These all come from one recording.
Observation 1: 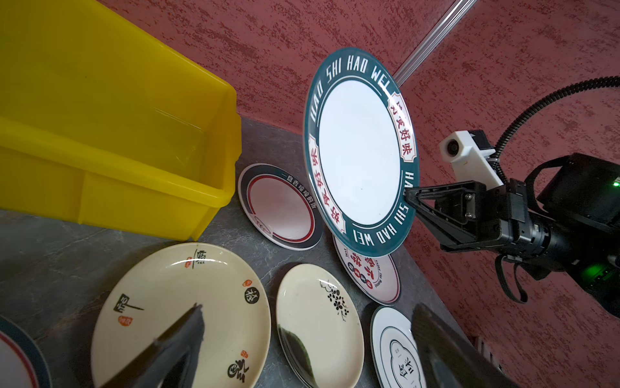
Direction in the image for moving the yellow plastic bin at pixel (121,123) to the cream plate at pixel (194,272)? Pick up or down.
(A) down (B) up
(A) down
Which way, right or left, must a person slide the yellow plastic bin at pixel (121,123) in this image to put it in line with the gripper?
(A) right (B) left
(A) right
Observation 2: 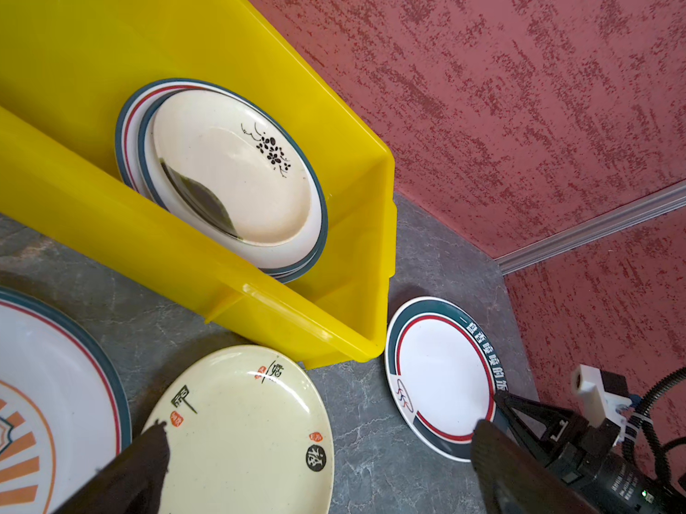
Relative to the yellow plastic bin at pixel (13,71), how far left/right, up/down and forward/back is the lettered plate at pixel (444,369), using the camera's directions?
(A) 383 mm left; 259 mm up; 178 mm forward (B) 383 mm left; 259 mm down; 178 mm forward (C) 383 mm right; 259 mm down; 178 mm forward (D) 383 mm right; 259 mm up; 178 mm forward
(C) 383 mm right; 259 mm down; 178 mm forward
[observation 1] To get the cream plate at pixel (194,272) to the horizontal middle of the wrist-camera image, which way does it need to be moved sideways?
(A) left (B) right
(B) right
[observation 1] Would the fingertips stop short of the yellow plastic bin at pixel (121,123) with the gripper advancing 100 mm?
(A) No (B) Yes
(B) Yes
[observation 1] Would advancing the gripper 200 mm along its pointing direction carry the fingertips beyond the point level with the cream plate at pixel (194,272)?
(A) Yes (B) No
(A) Yes
